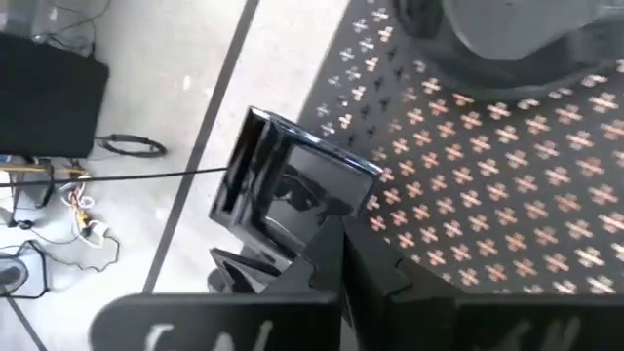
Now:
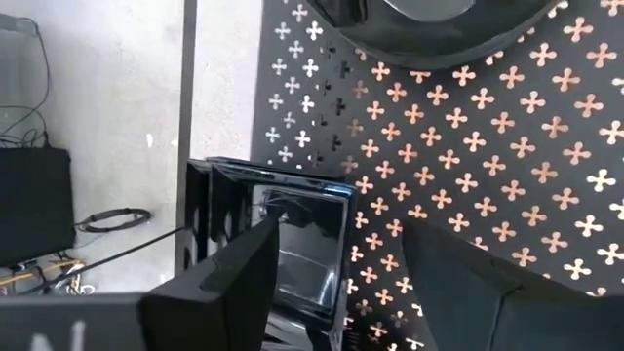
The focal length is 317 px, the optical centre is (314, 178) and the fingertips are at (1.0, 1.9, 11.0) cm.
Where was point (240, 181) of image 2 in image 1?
[288, 139]
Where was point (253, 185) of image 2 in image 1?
[294, 147]
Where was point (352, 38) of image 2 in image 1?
[417, 53]
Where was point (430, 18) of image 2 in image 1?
[486, 55]
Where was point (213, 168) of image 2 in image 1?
[270, 119]
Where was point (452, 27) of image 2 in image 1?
[503, 68]
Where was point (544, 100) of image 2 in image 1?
[558, 152]
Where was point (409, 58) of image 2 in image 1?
[460, 82]
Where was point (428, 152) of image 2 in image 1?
[447, 164]
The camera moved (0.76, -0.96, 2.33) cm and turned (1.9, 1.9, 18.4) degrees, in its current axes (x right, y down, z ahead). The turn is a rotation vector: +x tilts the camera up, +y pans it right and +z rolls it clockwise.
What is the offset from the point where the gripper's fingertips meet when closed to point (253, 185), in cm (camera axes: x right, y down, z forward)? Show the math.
In image 1: (294, 147)
Lens distortion: small
With the camera's turn undone = (294, 147) rotated by (-1.9, -1.9, -18.4) degrees = (277, 167)
Parallax in x = 277 − 253 = 24 px
Pixels from centre = 277 − 314 = -37 px
Depth = (focal length × move right − pixels from centre × move ahead) ÷ parallax = (317 × 0.76 − (-37) × 2.33) ÷ 24 = (240.92 − (-86.21)) ÷ 24 = 327.13 ÷ 24 = 13.6 cm
Right of the camera = (x − centre x) × depth ÷ focal length = (253 − 314) × 13.6 ÷ 317 = -2.6 cm
Down from the camera = (y − centre y) × depth ÷ focal length = (185 − 178) × 13.6 ÷ 317 = 0.3 cm
From the fingertips = (right, down, depth) − fingertips = (-2.6, 0.3, 13.6) − (1.0, 1.9, 11.0) = (-3.6, -1.6, 2.6) cm
Is that point where the fingertips would close? no
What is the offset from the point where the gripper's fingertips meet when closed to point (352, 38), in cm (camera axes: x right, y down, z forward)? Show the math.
In image 1: (417, 53)
Lens distortion: small, but the point shifts too little to triangulate reliably
Depth by eye ≈ 10.5 cm
Right of the camera = (x − centre x) × depth ÷ focal length = (352 − 314) × 10.5 ÷ 317 = 1.3 cm
Down from the camera = (y − centre y) × depth ÷ focal length = (38 − 178) × 10.5 ÷ 317 = -4.6 cm
From the fingertips = (right, down, depth) − fingertips = (1.3, -4.6, 10.5) − (1.0, 1.9, 11.0) = (0.3, -6.5, -0.5) cm
Is that point where the fingertips would close? no
